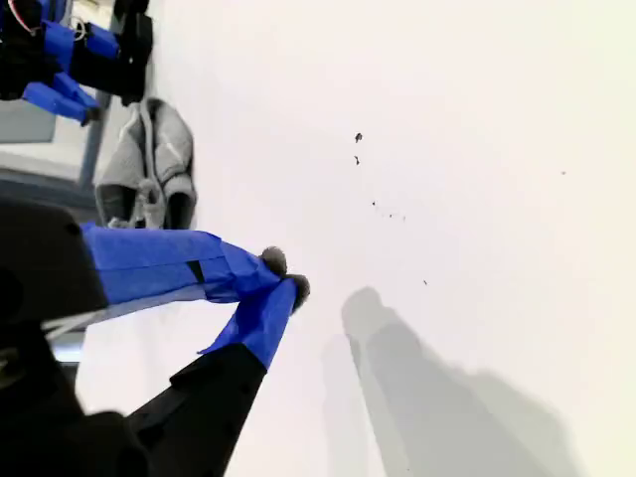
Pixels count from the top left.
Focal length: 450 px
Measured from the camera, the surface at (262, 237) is 22cm away.
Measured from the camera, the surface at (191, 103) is 38cm away.
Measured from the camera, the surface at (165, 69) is 48cm away.
